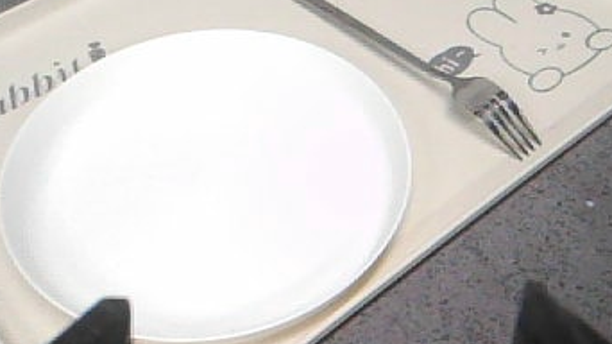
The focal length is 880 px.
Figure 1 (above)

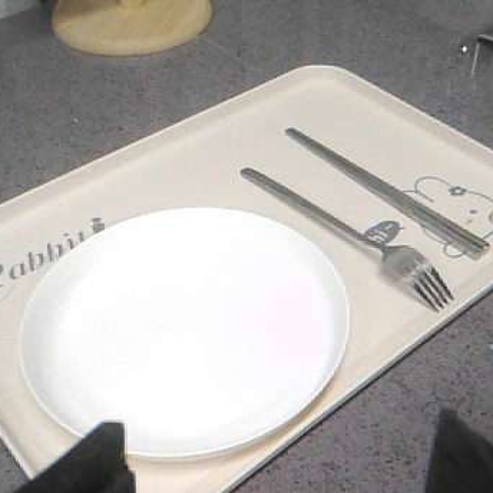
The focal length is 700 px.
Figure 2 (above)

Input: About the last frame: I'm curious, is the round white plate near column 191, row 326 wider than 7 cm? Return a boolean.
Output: True
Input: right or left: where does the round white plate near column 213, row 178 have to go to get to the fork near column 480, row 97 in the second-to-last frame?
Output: Right.
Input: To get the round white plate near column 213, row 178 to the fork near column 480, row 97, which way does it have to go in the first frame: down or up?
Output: Up.
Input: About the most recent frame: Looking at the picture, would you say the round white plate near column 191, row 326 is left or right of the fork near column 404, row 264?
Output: Left.
